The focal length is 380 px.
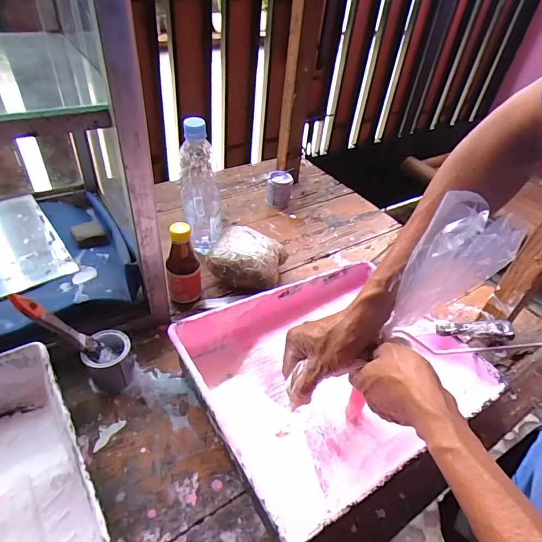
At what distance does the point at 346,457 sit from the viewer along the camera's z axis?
1.407 ft

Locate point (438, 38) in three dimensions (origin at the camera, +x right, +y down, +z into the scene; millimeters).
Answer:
(771, -1073, 1766)

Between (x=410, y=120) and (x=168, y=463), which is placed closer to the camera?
(x=168, y=463)

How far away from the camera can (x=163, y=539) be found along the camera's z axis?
1.249 feet

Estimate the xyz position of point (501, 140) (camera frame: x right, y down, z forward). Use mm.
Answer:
(195, -110, 323)

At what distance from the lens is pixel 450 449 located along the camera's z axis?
0.258m

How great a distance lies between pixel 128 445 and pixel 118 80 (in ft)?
1.282

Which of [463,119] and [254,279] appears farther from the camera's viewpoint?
[463,119]

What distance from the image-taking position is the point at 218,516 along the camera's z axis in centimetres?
39.9

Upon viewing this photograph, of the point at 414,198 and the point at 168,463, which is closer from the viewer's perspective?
the point at 168,463

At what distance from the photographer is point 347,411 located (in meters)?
0.463

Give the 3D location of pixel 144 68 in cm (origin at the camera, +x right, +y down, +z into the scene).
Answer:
(-36.8, -58.6, 111.1)

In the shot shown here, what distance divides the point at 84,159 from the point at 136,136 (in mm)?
422

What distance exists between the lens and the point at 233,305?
523 millimetres

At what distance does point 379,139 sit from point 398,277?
5.639 ft

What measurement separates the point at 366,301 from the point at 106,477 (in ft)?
1.110

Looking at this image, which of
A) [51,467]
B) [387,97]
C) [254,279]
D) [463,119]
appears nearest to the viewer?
[51,467]

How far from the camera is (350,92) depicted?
1.616 metres

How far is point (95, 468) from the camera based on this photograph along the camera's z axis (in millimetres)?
424

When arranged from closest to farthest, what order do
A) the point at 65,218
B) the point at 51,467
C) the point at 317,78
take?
1. the point at 51,467
2. the point at 65,218
3. the point at 317,78

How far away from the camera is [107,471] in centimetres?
42.3

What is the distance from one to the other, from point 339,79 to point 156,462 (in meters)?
1.532

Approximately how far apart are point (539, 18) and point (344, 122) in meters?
1.281
